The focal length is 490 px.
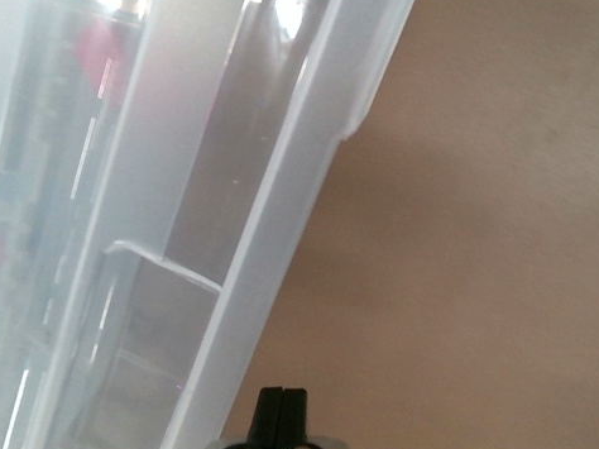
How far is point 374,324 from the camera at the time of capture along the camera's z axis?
11.82 inches

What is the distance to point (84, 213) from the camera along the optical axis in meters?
0.266

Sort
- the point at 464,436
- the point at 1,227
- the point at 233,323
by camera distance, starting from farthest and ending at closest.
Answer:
the point at 464,436
the point at 1,227
the point at 233,323

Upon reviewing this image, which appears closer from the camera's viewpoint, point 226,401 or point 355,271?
point 226,401

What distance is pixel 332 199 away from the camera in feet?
0.971

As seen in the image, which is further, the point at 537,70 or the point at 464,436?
the point at 464,436

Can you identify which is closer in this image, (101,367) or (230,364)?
(230,364)

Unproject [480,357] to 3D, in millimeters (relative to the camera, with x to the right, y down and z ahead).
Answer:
(108, 79, 285)

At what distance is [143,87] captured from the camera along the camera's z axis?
0.854 ft

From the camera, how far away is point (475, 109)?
0.267 m

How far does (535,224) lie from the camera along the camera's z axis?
26.7cm

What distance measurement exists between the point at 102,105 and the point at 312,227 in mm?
134

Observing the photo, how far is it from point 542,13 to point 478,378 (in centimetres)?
20.7

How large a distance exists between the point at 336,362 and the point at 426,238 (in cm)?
9.8

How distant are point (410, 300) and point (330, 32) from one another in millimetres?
185

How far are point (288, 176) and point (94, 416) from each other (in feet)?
0.662

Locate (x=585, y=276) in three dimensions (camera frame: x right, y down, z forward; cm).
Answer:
(15.8, 2.9, 26.3)

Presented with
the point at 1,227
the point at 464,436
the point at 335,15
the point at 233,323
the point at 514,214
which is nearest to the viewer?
the point at 335,15

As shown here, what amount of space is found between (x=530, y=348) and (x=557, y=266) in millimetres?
51

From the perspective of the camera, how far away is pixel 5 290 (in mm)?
255

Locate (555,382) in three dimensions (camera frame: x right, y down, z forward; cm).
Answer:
(14.9, 9.2, 27.6)

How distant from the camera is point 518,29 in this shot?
25.5 cm

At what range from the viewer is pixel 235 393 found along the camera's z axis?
0.189 metres
